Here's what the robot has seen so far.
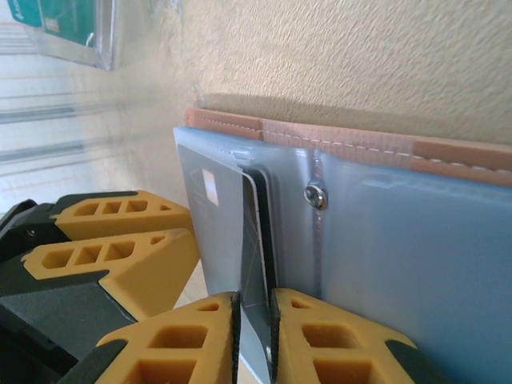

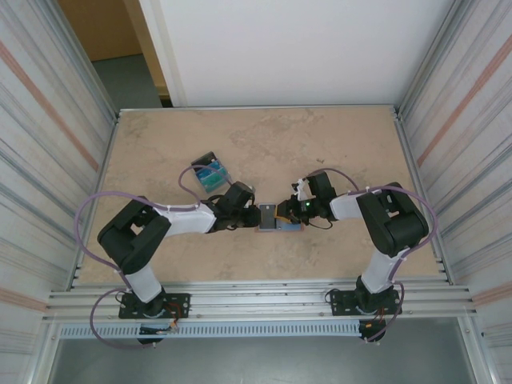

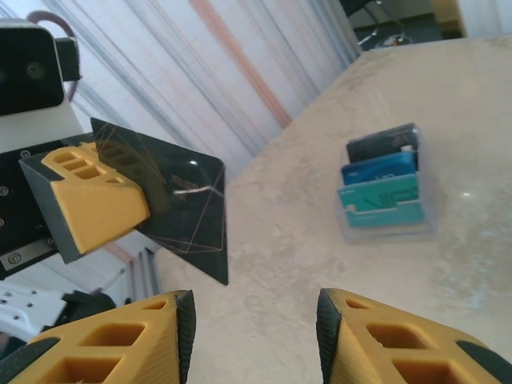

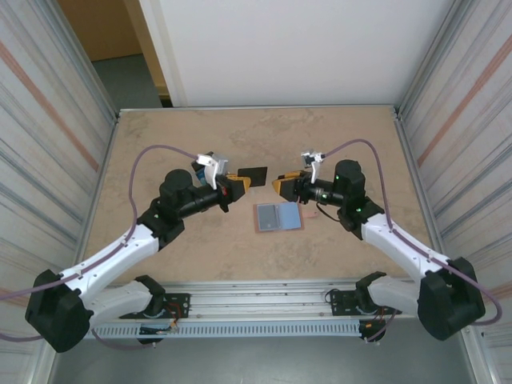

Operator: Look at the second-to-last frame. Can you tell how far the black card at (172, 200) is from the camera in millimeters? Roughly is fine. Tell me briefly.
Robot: 129mm or so.
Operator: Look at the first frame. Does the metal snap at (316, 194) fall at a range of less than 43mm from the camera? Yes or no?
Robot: No
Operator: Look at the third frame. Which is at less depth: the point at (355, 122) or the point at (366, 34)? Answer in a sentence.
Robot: It's the point at (355, 122).
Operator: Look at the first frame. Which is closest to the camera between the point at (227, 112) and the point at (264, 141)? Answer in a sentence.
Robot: It looks like the point at (264, 141) is nearer.
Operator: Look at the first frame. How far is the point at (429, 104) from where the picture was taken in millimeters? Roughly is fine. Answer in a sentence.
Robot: That's 54mm.
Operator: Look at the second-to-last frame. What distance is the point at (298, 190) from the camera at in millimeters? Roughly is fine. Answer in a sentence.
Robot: It's 553mm away.
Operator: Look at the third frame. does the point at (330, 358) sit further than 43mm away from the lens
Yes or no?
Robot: Yes
